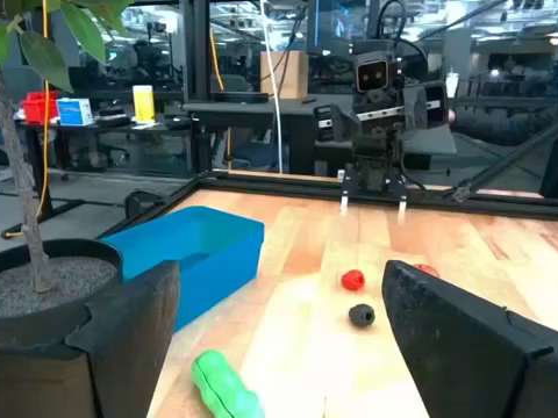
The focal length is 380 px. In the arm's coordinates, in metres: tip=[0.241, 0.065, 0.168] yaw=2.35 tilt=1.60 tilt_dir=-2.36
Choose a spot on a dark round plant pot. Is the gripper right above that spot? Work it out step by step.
Dark round plant pot: at (38, 329)
Spot straight below the gripper: below the image
Error right in the image ≈ -0.145 m
Error up in the image ≈ 0.107 m
Image right, in the arm's axes = (cos(yaw), sin(yaw)) = (cos(2.35), sin(2.35)) = (-0.703, 0.711)
Image up, in the arm's axes = (-sin(yaw), cos(yaw)) = (-0.711, -0.703)
Move = error right × image right + error up × image up = -0.145 × (-0.703, 0.711) + 0.107 × (-0.711, -0.703) = (0.026, -0.178) m
Goal = tip + move = (0.241, 0.065) + (0.026, -0.178) = (0.267, -0.113) m
Distance to move = √(0.026² + (-0.178)²) = 0.180 m
Lined up (within 0.02 m)? 0.180 ≥ 0.02, so no
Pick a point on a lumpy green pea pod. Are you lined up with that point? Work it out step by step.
Lumpy green pea pod: at (231, 401)
Spot straight below the gripper: below the image
Error right in the image ≈ -0.021 m
Error up in the image ≈ 0.108 m
Image right, in the arm's axes = (cos(yaw), sin(yaw)) = (cos(2.35), sin(2.35)) = (-0.703, 0.711)
Image up, in the arm's axes = (-sin(yaw), cos(yaw)) = (-0.711, -0.703)
Move = error right × image right + error up × image up = -0.021 × (-0.703, 0.711) + 0.108 × (-0.711, -0.703) = (-0.062, -0.091) m
Goal = tip + move = (0.241, 0.065) + (-0.062, -0.091) = (0.179, -0.026) m
Distance to move = √((-0.062)² + (-0.091)²) = 0.110 m
Lined up (within 0.02 m)? 0.110 ≥ 0.02, so no
